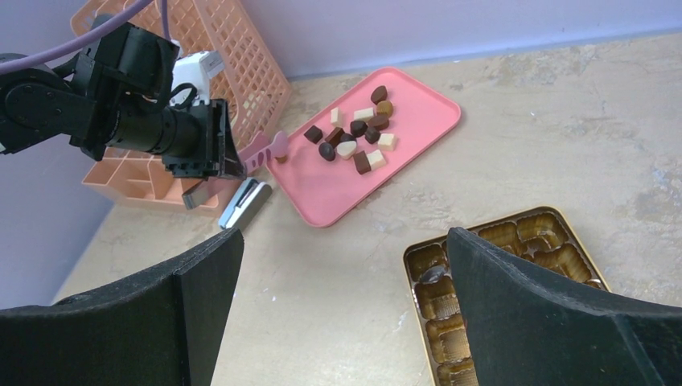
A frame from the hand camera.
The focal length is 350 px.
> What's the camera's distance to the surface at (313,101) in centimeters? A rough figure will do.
about 71 cm
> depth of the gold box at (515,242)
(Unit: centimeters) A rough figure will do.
about 39 cm
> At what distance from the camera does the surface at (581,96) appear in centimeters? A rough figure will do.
about 50 cm
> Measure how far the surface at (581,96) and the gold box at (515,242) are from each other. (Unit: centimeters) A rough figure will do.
about 27 cm
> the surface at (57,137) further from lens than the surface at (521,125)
yep
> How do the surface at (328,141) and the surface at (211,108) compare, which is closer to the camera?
the surface at (211,108)
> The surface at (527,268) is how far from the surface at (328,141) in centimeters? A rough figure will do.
about 52 cm
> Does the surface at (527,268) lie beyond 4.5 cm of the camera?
yep
